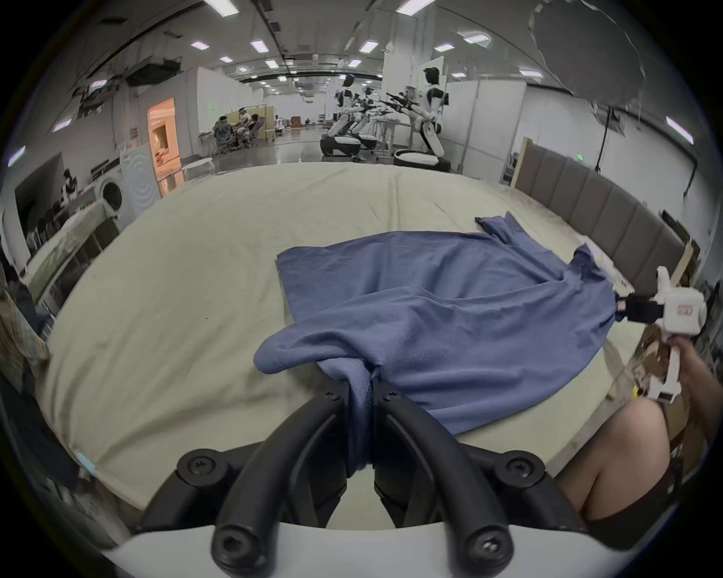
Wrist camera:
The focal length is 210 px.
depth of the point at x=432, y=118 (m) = 1.83
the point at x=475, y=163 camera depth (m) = 2.69
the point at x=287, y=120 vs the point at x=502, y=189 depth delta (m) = 4.49
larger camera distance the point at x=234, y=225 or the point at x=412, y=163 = point at x=412, y=163
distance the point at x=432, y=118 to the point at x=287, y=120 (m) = 6.15
